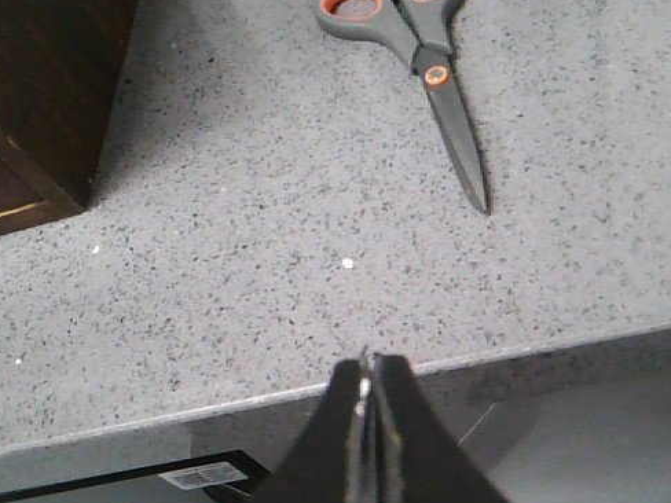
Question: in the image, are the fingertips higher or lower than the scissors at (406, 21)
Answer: In the image, the fingertips appear lower than the scissors at (406, 21).

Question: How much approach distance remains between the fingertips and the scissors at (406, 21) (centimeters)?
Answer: The scissors at (406, 21): 26.9 cm.

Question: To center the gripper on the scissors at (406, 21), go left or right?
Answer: I'm going with right.

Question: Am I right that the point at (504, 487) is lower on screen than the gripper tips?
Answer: Yes.

